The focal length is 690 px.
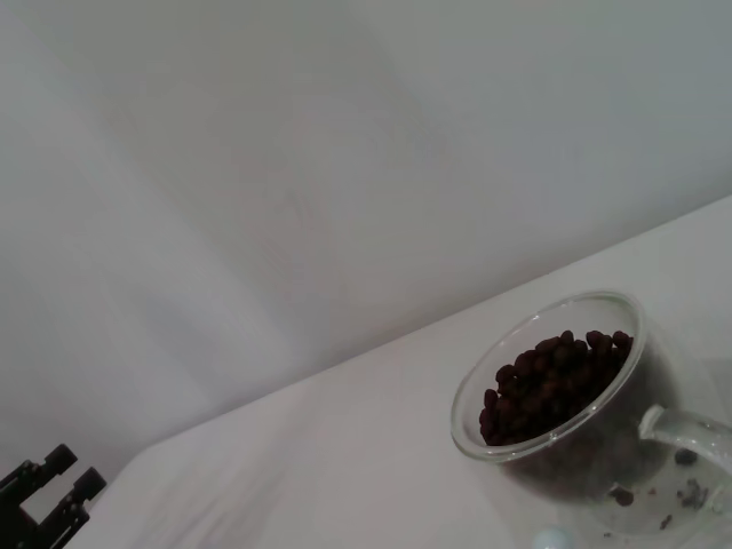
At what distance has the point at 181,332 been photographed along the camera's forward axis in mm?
760

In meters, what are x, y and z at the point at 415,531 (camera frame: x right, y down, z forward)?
(0.023, 0.141, 0.386)

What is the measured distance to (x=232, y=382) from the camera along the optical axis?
2.570ft

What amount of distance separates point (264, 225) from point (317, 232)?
5.2 cm

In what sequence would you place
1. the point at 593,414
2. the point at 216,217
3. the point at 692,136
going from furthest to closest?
the point at 216,217
the point at 692,136
the point at 593,414

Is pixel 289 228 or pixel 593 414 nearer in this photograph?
pixel 593 414

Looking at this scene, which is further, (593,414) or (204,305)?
(204,305)

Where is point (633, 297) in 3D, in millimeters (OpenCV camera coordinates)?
(149, 13, 401)

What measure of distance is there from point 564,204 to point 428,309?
0.16m

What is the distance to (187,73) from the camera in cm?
55.9

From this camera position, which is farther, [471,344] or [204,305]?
[204,305]

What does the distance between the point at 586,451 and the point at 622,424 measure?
0.02 meters

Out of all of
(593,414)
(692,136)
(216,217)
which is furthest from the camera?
(216,217)

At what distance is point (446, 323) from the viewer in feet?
1.86

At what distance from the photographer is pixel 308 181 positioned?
582 mm

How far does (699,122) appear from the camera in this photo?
1.465 feet

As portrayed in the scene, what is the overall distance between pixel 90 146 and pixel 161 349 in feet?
0.83

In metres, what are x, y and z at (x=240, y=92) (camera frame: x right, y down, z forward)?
(-0.106, -0.146, 0.553)

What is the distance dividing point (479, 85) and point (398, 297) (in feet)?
0.70

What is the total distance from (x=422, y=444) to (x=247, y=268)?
291 millimetres

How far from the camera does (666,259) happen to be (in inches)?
16.53

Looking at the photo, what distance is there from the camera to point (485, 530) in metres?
0.35

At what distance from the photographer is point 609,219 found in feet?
1.66
